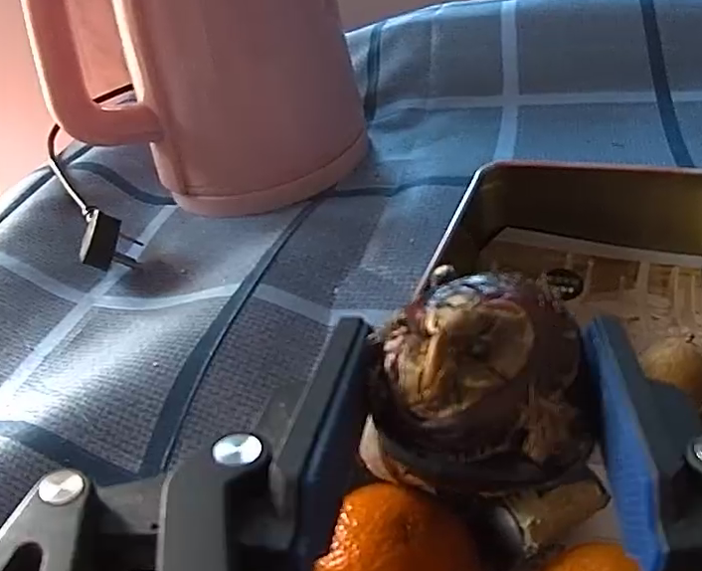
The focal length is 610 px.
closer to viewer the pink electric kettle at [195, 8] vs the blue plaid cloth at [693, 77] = the pink electric kettle
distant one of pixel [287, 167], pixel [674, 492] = pixel [287, 167]
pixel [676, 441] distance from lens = 78 mm
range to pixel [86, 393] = 231 mm
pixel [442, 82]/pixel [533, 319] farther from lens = pixel [442, 82]
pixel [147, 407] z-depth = 225 mm
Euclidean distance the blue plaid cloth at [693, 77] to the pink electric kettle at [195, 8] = 321 mm
